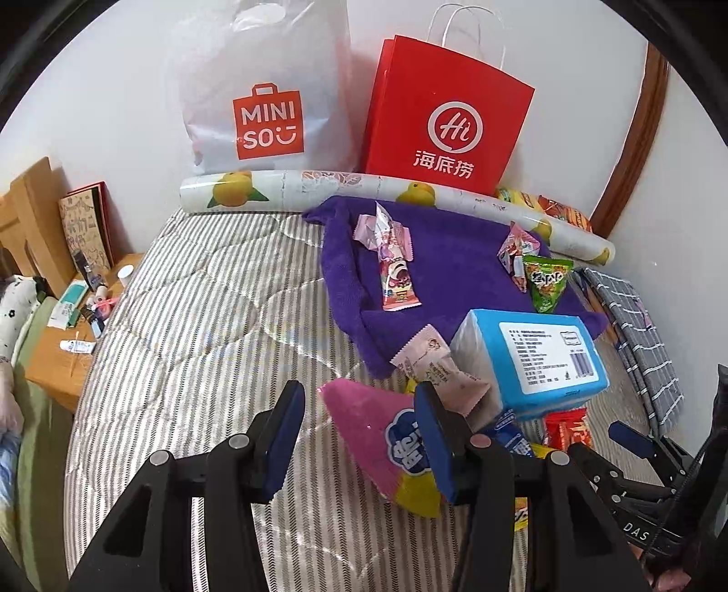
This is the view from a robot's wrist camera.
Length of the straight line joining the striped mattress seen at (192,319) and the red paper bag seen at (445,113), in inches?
15.7 inches
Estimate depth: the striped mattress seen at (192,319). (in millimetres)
228 millimetres
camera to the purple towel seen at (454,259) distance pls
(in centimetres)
34.5 centimetres
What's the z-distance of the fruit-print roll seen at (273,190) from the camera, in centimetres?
31.7 centimetres
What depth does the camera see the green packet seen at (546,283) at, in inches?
11.6 inches
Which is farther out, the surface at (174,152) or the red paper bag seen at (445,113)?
the surface at (174,152)
